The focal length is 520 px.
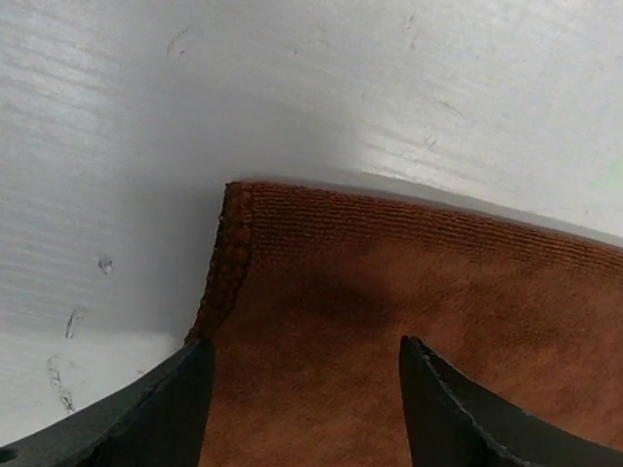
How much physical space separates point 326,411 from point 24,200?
0.365 ft

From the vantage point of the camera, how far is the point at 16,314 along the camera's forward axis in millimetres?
147

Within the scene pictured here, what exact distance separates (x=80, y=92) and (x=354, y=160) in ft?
0.219

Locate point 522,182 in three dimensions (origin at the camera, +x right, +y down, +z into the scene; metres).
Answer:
(0.061, -0.015, 0.147)

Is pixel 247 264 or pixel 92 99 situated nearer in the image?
pixel 92 99

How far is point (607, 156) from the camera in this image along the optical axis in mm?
147

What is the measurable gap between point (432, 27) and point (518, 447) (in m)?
0.095

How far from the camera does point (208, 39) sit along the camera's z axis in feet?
0.391

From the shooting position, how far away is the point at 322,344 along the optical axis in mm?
162

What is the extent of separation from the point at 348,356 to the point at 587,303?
0.085 m

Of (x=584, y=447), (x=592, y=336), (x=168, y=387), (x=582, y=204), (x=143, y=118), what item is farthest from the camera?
(x=592, y=336)

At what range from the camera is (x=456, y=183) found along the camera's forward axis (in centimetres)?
14.5

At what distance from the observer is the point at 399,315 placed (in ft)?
0.528

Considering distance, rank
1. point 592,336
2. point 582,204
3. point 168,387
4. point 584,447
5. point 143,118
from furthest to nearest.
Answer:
point 592,336, point 582,204, point 143,118, point 168,387, point 584,447

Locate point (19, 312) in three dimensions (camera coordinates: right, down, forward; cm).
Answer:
(-8.1, 2.2, 14.7)

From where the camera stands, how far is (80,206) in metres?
0.134

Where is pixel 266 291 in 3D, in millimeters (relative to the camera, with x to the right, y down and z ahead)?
(-13, 17, 150)

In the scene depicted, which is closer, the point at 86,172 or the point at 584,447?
the point at 584,447

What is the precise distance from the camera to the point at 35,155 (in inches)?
4.99

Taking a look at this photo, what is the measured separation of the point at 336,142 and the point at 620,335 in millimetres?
131

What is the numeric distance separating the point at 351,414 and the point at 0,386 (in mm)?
111

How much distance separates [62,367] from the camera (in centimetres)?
15.8

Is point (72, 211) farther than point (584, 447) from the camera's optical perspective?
Yes
